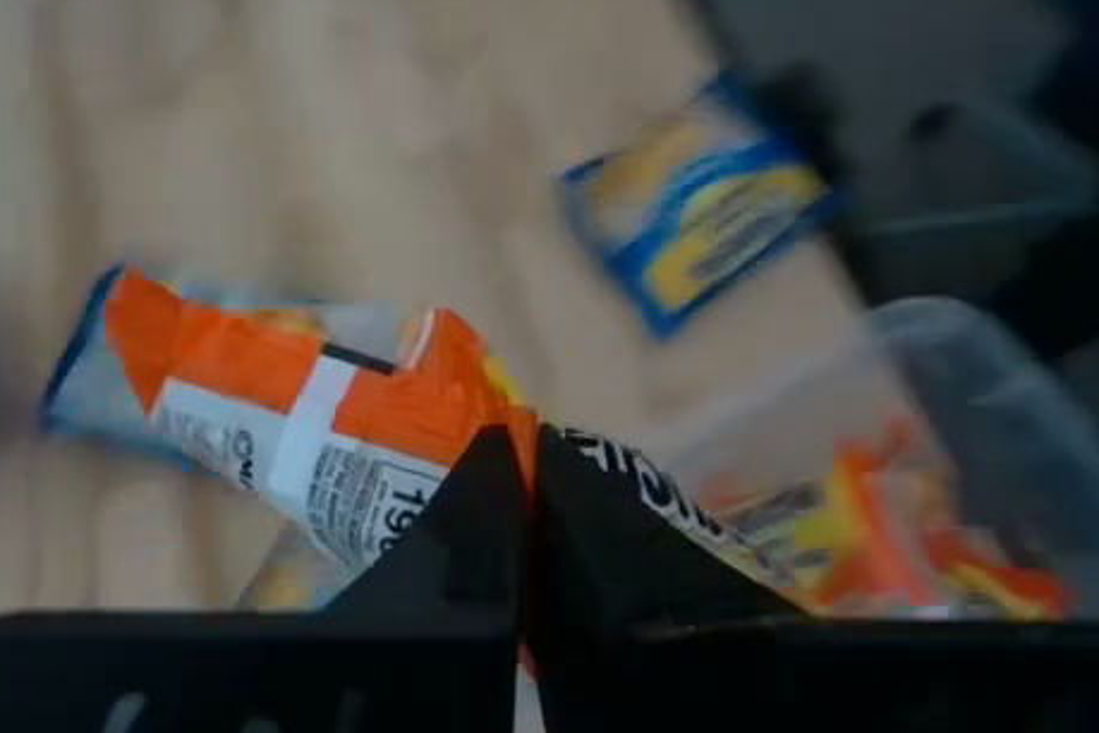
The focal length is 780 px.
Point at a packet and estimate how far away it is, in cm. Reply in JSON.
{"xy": [681, 207], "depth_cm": 48.3}
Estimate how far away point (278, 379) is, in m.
0.129
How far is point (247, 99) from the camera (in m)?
0.558
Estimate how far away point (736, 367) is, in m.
0.470
